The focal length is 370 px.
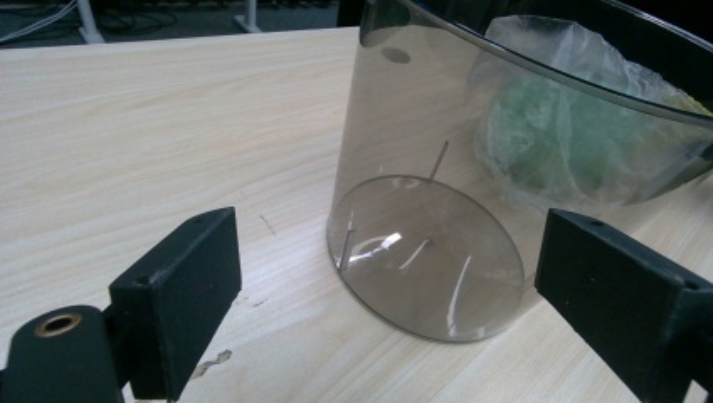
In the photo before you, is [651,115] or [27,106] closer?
[651,115]

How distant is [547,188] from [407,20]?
6.8 cm

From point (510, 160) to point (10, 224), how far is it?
0.26 m

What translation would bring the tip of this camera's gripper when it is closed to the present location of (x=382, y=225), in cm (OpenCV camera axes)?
(0.2, 0.4, 5.3)

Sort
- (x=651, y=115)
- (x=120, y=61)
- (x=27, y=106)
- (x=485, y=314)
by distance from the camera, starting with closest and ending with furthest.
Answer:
1. (x=651, y=115)
2. (x=485, y=314)
3. (x=27, y=106)
4. (x=120, y=61)

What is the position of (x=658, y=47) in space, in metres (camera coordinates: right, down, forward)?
(0.142, -0.072, 0.170)

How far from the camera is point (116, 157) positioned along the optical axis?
0.25 metres

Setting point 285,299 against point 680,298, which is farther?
point 285,299

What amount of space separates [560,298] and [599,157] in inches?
1.66

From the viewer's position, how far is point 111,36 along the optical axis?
1678 mm

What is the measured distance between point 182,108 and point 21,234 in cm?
15.1

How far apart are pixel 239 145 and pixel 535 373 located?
0.842 feet

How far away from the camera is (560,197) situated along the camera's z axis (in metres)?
0.12

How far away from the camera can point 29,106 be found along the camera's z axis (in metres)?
0.27

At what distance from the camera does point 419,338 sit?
20.6cm

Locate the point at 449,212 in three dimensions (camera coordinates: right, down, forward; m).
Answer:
(0.035, 0.004, 0.139)

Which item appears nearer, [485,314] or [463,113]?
[463,113]

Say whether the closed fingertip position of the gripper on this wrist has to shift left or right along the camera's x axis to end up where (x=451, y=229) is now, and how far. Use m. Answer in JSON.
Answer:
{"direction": "right", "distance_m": 0.028}

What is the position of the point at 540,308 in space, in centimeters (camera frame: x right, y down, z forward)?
(12.2, 7.1, 24.1)

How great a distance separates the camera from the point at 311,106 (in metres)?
0.35

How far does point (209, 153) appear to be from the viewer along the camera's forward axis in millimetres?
276

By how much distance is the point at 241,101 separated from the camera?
1.095 ft

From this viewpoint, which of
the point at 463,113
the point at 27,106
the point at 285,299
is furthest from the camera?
the point at 27,106

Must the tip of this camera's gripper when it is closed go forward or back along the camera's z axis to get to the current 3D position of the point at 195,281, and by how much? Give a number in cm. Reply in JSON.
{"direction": "back", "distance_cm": 3.9}

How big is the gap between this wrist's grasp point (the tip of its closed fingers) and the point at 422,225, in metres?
0.04

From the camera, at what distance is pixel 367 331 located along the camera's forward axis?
0.665ft

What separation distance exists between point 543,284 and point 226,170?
8.98 inches
